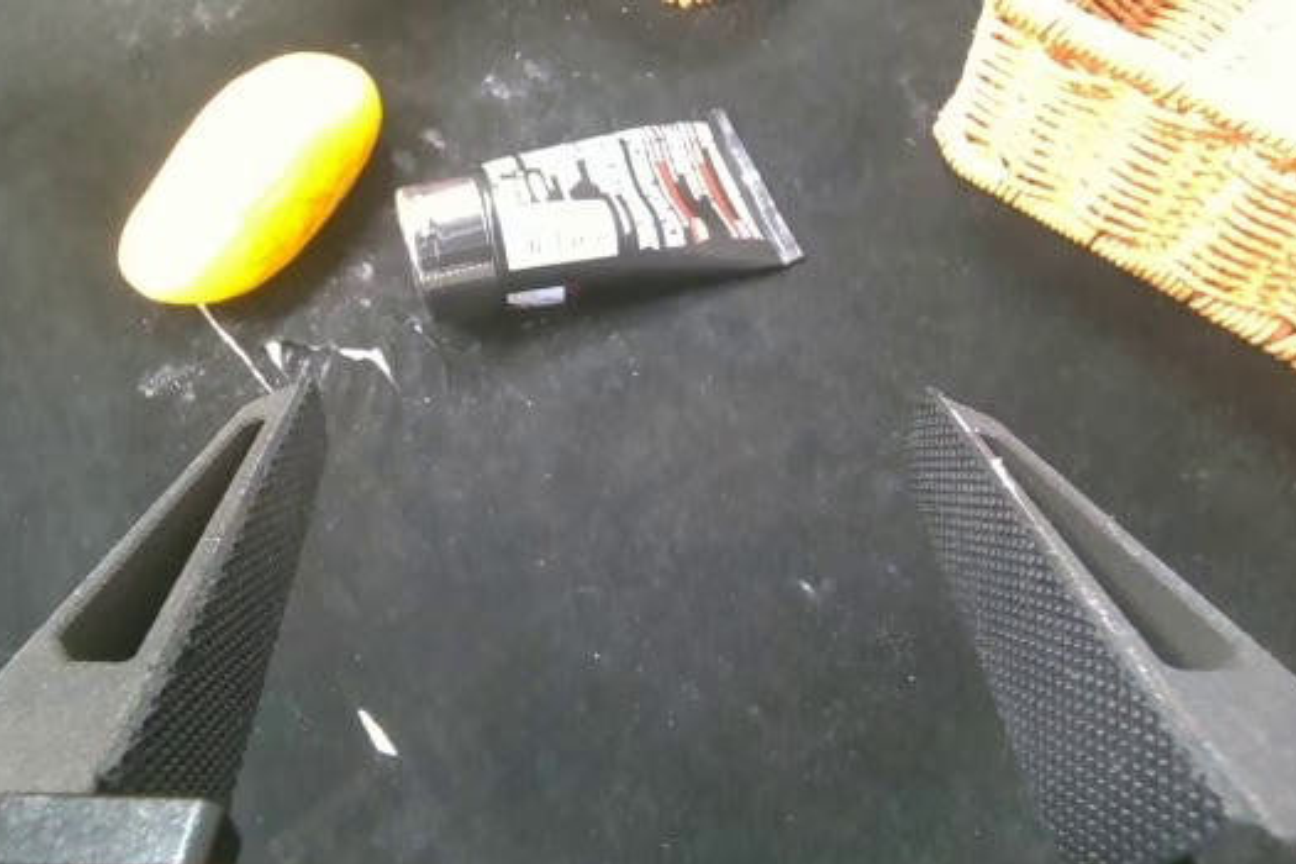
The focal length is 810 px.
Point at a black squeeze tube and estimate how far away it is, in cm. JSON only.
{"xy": [635, 206], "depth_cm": 26.9}
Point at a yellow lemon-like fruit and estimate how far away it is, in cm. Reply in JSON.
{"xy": [255, 176], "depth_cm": 29.4}
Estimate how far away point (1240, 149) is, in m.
0.197
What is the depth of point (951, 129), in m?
0.272
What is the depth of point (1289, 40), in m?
0.258
